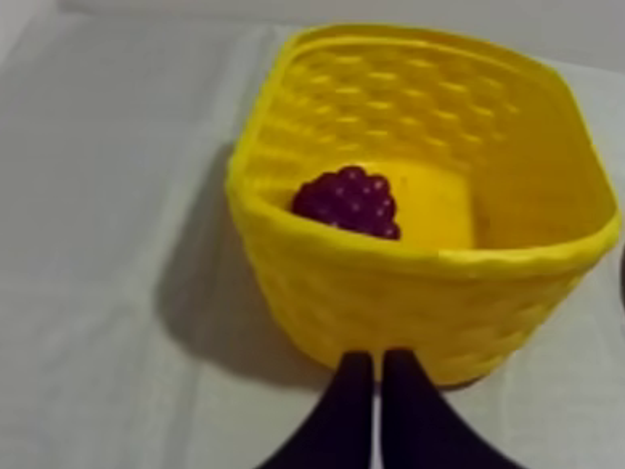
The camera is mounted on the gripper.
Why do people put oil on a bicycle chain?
Oil reduces friction and helps keep the chain from wearing out and rusting.
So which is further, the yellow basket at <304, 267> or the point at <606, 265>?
the point at <606, 265>
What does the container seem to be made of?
Probably plastic
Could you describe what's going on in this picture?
A yellow container with a woven-looking texture sits on a pale, greyish surface, with a dark purple, bumpy berry-like object inside it. Dark gripper fingers reach in from the bottom edge, and part of another dark object shows at the right edge.
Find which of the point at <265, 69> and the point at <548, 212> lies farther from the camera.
the point at <265, 69>
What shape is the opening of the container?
A rounded square
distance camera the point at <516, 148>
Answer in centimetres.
about 42.3 cm
